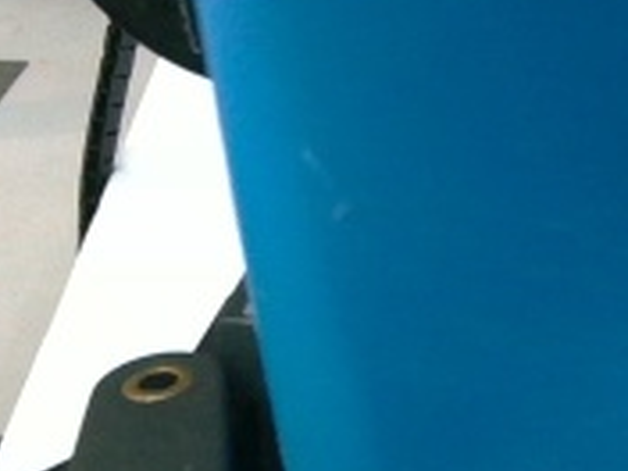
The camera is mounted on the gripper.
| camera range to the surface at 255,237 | 5.5 centimeters |
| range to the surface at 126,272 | 26.4 centimeters |
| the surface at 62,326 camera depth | 25.0 centimeters |
